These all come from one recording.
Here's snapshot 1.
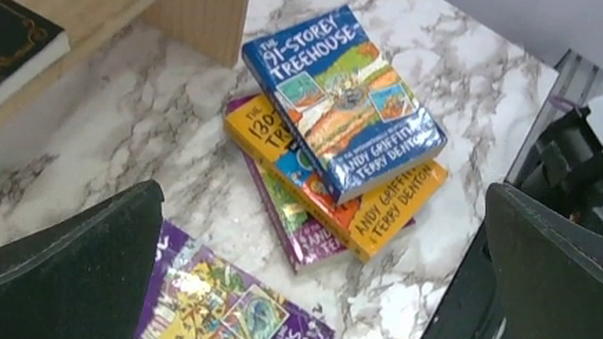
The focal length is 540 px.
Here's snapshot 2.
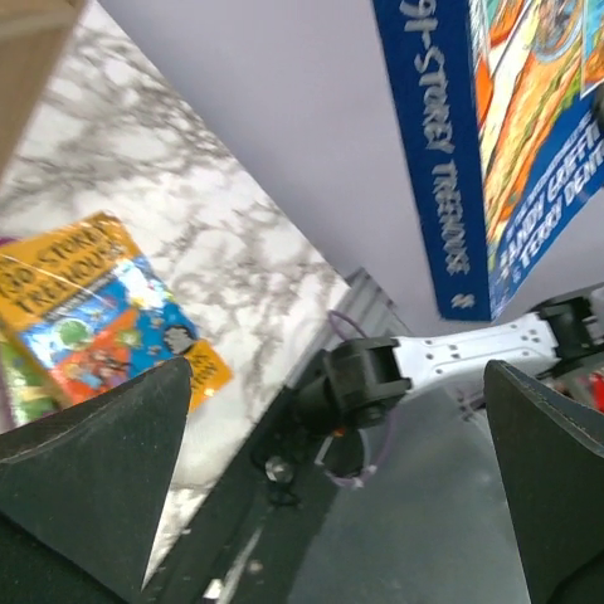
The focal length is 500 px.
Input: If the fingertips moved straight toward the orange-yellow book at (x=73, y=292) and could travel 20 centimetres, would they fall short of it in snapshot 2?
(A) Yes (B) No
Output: A
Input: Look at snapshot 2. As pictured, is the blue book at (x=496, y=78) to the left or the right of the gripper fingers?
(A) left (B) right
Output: B
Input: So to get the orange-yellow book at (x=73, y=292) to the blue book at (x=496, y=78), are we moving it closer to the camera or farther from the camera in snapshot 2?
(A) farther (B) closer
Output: B
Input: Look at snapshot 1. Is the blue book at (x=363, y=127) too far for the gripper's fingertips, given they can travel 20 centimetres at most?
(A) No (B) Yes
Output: B
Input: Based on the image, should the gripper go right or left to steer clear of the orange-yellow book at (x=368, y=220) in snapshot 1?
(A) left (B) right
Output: A
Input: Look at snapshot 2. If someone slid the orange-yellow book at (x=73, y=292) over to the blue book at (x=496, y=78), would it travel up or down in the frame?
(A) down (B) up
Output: B
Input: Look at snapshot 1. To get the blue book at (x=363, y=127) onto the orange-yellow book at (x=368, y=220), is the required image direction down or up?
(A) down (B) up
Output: A
